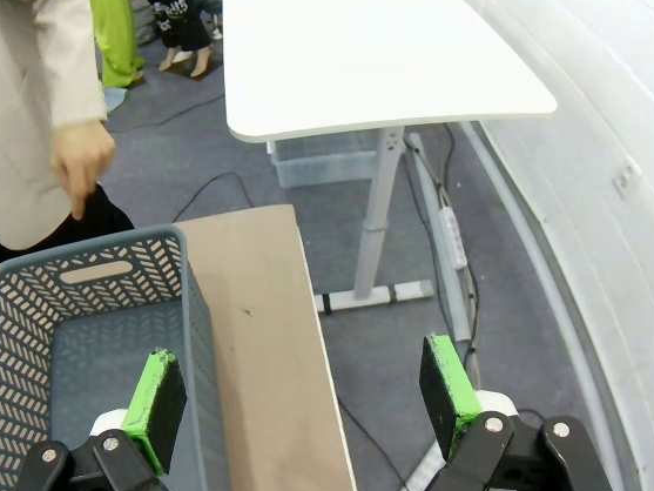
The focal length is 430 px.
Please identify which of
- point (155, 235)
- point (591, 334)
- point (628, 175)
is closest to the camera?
point (155, 235)

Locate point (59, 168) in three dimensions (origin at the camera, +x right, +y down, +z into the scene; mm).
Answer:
(-363, -108, 498)

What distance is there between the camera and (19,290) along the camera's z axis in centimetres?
36.8

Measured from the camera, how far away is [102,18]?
1.778 metres

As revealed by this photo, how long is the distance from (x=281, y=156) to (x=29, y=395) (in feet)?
4.594

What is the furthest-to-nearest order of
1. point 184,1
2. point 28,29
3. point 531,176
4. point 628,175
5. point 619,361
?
point 184,1
point 531,176
point 619,361
point 628,175
point 28,29

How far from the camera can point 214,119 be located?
6.382 feet

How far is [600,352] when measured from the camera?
120.5 cm

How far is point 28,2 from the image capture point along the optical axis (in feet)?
1.432

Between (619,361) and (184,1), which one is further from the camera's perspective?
(184,1)

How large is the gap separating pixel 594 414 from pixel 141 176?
79.14 inches

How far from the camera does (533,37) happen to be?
128.7cm

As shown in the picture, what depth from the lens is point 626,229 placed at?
1.047 meters

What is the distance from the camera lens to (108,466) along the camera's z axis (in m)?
0.078

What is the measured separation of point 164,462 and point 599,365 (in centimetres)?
150.2

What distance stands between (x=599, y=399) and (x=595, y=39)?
1154mm

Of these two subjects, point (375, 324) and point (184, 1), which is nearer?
point (375, 324)

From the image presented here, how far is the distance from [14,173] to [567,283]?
160.7 cm

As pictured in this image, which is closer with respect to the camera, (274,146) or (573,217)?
(573,217)

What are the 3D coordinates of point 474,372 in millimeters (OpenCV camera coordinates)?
(480, 407, 1287)

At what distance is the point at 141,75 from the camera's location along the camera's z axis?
2.154 m

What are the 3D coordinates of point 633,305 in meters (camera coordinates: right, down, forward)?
(0.920, 0.171, 1.042)

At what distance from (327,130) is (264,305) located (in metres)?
0.301
